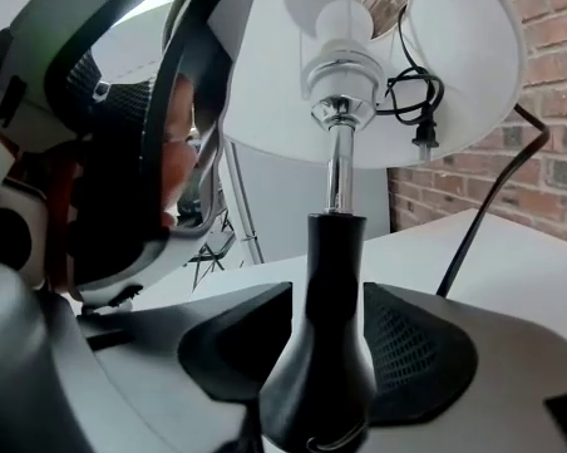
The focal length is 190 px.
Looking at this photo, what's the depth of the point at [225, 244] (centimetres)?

Maybe 139.1 centimeters.

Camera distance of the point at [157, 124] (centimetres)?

That's 4.9 centimeters.

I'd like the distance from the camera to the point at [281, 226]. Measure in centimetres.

63.8 centimeters from the camera.

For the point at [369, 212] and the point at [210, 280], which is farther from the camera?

The point at [369, 212] is further away.

